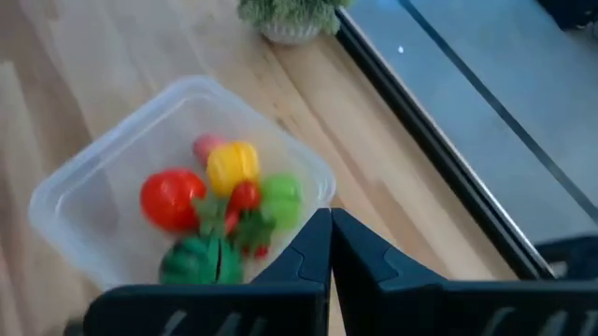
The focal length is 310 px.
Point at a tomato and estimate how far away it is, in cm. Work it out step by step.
Position in the image: (173, 186)
Opposite edges: (173, 169), (173, 231)
Apparent span = 231 - 169 = 62 px
Actual span ≈ 5.1 cm
Depth = focal length × actual span / apparent span = 310 × 5.1 / 62 = 25.5 cm
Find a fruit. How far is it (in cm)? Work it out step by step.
Position in the image: (234, 163)
Opposite edges: (208, 176), (257, 159)
Apparent span = √((257 - 208)² + (176 - 159)²) = 52 px
Actual span ≈ 4.4 cm
Depth = focal length × actual span / apparent span = 310 × 4.4 / 52 = 26.2 cm
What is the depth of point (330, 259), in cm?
7.3
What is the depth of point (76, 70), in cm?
33.1
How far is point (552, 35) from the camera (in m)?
2.00
